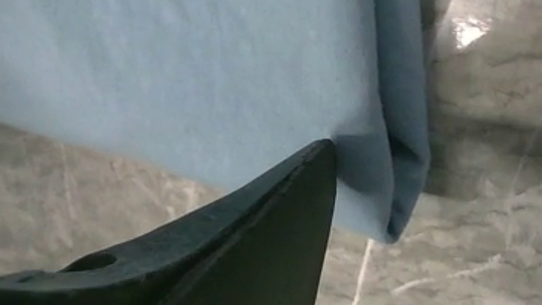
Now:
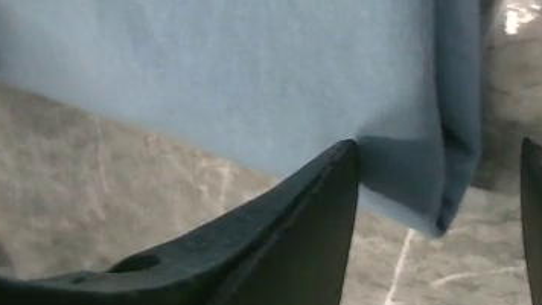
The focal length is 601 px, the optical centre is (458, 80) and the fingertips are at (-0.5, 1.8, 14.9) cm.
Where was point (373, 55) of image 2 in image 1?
[321, 72]
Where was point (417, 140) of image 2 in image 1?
[365, 151]
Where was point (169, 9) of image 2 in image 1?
[128, 35]
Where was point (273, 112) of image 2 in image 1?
[229, 130]
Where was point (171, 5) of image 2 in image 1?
[129, 31]
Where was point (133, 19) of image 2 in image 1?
[92, 45]
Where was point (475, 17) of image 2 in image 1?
[418, 33]
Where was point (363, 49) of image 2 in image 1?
[310, 67]
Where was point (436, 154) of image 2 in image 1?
[385, 164]
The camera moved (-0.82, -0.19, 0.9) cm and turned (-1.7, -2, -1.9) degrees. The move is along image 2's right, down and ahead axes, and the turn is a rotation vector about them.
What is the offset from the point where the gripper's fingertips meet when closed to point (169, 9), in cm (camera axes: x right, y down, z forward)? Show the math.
Same point in image 1: (128, 35)
Lens distortion: small, but the shift is too small to rely on once the turn is undone
Depth ≈ 18.2 cm
Right of the camera = (x − centre x) × depth / focal length = (169 − 458) × 18.2 / 601 = -8.8 cm
Down from the camera = (y − centre y) × depth / focal length = (9 − 80) × 18.2 / 601 = -2.2 cm
Offset = (right, down, depth) − fingertips = (-8.8, -2.2, 18.2) − (-0.5, 1.8, 14.9) = (-8.3, -4.0, 3.3) cm
Would the fingertips close on that exact spot? no
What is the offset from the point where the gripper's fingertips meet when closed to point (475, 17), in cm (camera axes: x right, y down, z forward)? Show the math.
Same point in image 1: (418, 33)
Lens distortion: small
Corrected for the turn = (418, 33) rotated by (1.7, 2, 1.9) degrees = (441, 14)
Shift in x = 441 − 475 = -34 px
Pixels from centre = 441 − 458 = -17 px
Depth = (focal length × move right − pixels from centre × move ahead) / shift = (601 × (-0.82) − (-17) × 0.9) / (-34) = (-492.82 − (-15.3)) / (-34) = -477.52 / (-34) = 14.0 cm
Right of the camera = (x − centre x) × depth / focal length = (475 − 458) × 14.0 / 601 = 0.4 cm
Down from the camera = (y − centre y) × depth / focal length = (17 − 80) × 14.0 / 601 = -1.5 cm
Offset = (right, down, depth) − fingertips = (0.4, -1.5, 14.0) − (-0.5, 1.8, 14.9) = (0.9, -3.3, -0.9) cm
Would the fingertips close on that exact spot? no
